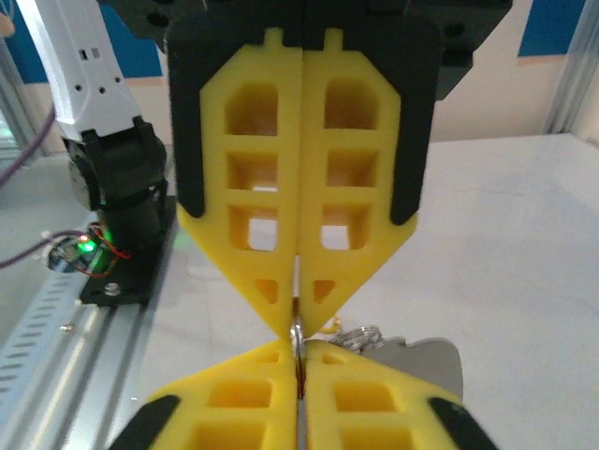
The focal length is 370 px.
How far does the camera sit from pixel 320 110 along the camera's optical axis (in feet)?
0.237

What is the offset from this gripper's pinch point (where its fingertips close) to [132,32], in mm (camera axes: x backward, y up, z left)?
(-8, 87, 48)

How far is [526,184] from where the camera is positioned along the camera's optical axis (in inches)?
21.18

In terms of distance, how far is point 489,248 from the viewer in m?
0.417

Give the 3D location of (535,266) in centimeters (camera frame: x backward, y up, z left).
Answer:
(-39.1, -4.5, -25.6)

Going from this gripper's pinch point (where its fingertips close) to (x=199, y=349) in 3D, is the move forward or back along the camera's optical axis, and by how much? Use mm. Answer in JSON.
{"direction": "forward", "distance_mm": 220}

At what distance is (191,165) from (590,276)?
0.448 meters

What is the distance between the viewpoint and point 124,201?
37.5 centimetres

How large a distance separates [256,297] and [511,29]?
77.4 centimetres

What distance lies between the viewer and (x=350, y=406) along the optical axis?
7.3 cm

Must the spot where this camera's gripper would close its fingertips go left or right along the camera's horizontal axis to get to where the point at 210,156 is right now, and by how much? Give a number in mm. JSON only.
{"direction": "left", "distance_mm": 19}

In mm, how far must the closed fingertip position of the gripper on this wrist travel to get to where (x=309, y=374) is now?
22

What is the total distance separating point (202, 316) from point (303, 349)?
28.3 cm

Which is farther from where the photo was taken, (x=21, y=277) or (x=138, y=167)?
(x=21, y=277)

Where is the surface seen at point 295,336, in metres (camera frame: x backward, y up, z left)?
(-0.082, -0.025, 0.001)

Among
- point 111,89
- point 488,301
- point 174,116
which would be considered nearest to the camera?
point 174,116

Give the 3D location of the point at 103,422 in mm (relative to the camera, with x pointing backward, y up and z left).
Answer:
(-265, -143, 141)

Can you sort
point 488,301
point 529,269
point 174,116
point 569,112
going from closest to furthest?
point 174,116
point 488,301
point 529,269
point 569,112

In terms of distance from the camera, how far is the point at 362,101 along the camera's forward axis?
77mm

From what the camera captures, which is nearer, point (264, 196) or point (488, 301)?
point (264, 196)

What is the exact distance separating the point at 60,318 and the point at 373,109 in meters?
0.382

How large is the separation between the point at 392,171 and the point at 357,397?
0.152 ft

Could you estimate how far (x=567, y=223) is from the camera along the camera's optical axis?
1.492 feet

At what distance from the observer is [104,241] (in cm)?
40.6

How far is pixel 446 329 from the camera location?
326 millimetres

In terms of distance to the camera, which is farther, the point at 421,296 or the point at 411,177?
the point at 421,296

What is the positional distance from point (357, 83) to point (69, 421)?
31.4 cm
